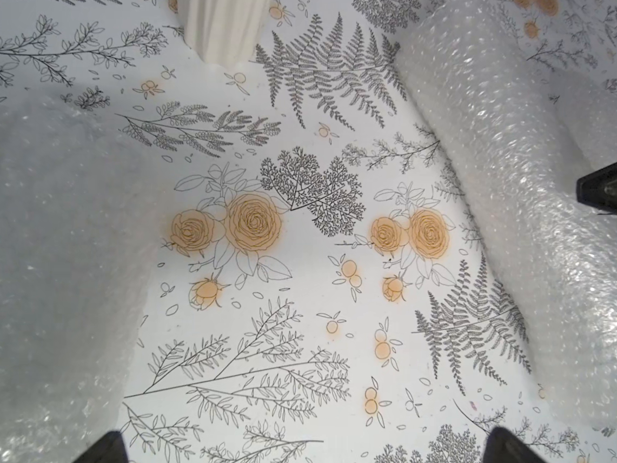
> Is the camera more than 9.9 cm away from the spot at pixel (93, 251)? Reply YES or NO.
YES
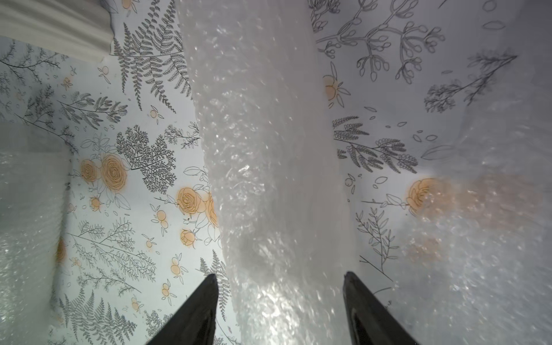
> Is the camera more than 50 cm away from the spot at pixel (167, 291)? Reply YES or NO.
NO
